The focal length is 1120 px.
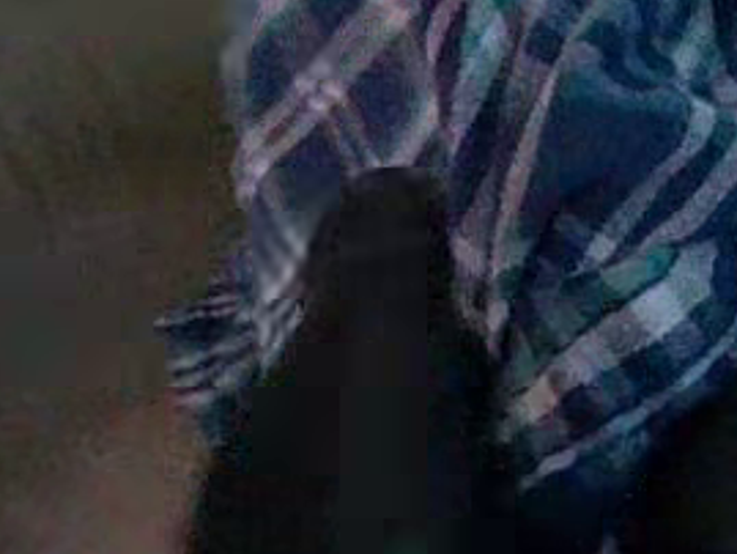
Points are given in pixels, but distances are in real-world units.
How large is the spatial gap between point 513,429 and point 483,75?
2.4 centimetres

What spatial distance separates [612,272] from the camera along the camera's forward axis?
6.2cm

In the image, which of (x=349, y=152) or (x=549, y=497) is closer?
(x=549, y=497)

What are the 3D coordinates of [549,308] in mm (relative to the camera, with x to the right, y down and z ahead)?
(10, 2, 64)

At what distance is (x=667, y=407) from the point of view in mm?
61

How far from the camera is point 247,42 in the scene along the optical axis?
0.140 meters

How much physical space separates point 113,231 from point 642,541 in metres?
0.471

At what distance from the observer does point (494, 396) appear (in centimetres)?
6.5

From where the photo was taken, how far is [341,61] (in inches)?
4.83

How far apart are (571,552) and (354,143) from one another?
0.066 m

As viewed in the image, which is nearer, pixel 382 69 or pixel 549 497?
pixel 549 497

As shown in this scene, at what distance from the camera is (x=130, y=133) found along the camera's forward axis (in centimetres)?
50.1

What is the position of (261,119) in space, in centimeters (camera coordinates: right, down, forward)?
(-1.3, -2.0, 13.8)

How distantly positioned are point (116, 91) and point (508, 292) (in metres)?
0.454

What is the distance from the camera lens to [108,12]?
500 mm

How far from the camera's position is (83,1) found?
49.9 cm

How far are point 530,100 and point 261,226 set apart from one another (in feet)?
0.250

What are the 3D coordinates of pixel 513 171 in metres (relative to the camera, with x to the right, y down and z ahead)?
(0.009, -0.006, 0.067)

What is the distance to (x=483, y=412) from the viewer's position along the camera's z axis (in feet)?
0.211

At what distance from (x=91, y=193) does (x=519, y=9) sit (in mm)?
445
